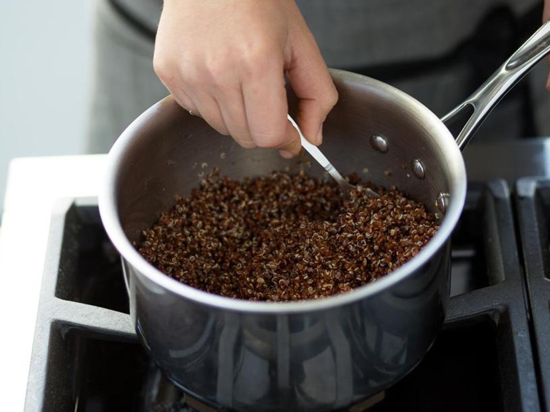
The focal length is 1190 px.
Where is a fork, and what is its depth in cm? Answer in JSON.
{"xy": [329, 166], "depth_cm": 73.8}
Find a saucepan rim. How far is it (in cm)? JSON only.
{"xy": [303, 304], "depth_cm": 57.8}
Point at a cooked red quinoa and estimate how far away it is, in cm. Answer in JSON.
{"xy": [283, 237], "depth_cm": 72.6}
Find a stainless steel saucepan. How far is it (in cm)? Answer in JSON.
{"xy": [304, 329], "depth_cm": 59.2}
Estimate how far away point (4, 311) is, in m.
0.714
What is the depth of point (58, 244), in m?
0.735
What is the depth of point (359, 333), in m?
0.605
